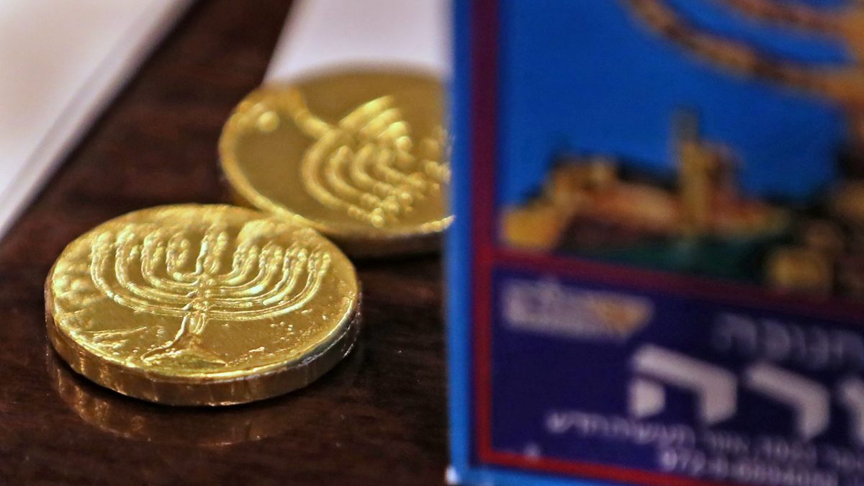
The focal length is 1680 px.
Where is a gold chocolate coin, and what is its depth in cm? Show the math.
Pixel: (203, 304)
Edge pixels: (47, 304), (358, 306)
Size in pixels = √((358 − 47)² + (306 − 304)²) = 311 px
Actual size ≈ 3.8 cm
Depth = focal length × actual size ÷ size in pixels = 1680 × 3.8 ÷ 311 = 20.5 cm
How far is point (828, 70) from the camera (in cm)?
15.7
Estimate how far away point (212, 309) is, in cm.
20.5
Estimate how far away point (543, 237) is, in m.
0.17
